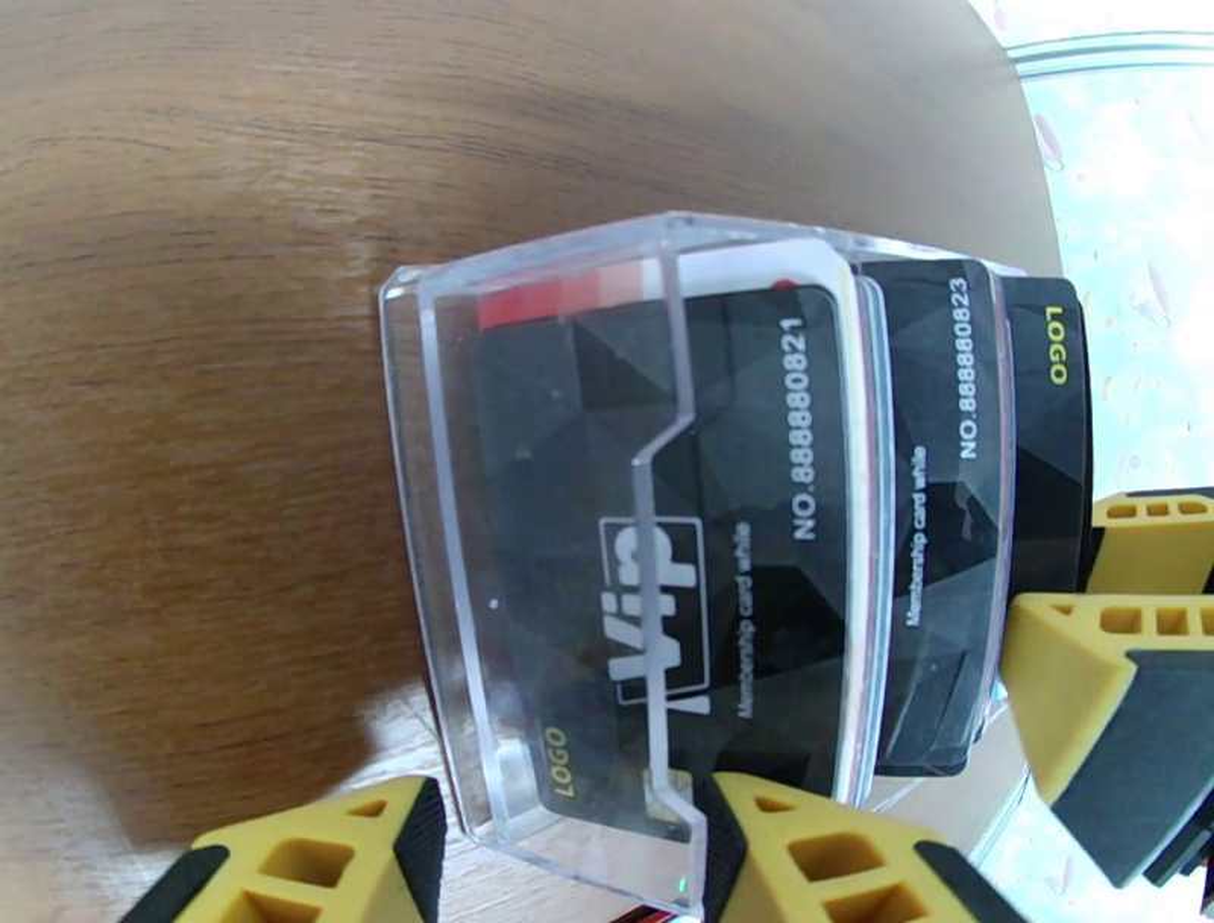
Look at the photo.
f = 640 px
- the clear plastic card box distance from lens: 3.0 inches
